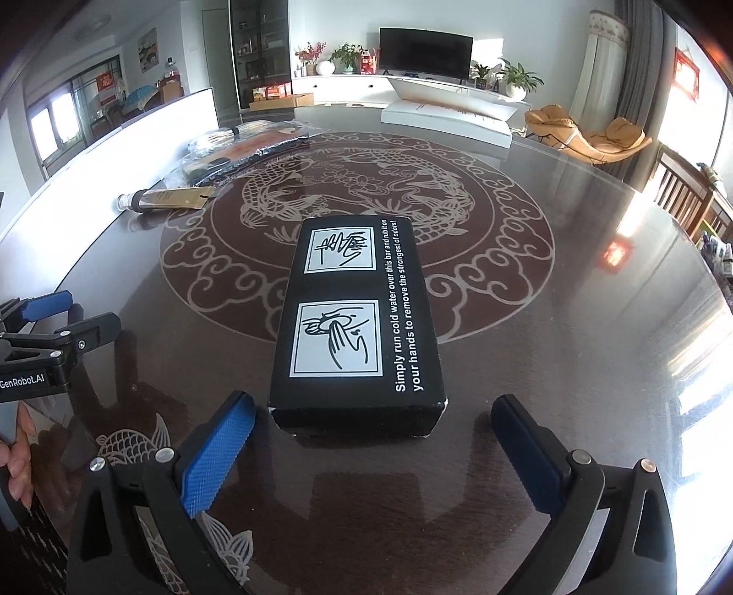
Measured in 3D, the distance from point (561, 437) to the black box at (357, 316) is 11 cm.
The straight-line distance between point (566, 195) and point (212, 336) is 38 cm.
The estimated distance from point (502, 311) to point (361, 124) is 37 cm.
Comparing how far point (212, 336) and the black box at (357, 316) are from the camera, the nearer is the black box at (357, 316).
